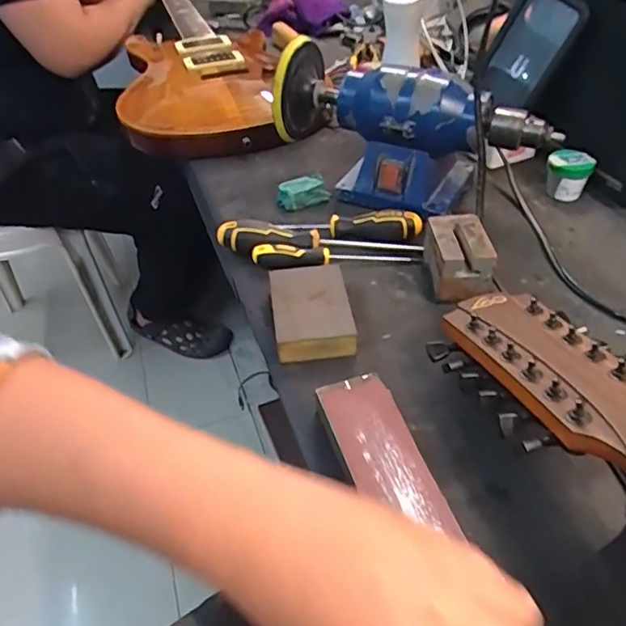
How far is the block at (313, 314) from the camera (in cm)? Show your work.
Edge pixels: (306, 267), (318, 360)
Physical size ≈ 8.6 cm
Size in the image = √((318 − 306)² + (360 − 267)²) = 94 px
Focal length ≈ 560 px
Depth = focal length × physical size ÷ size in the image = 560 × 8.6 ÷ 94 = 51.2 cm
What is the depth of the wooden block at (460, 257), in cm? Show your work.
Edge pixels: (458, 214), (458, 302)
Physical size ≈ 8.5 cm
Size in the image = 302 − 214 = 88 px
Depth = focal length × physical size ÷ size in the image = 560 × 8.5 ÷ 88 = 54.1 cm
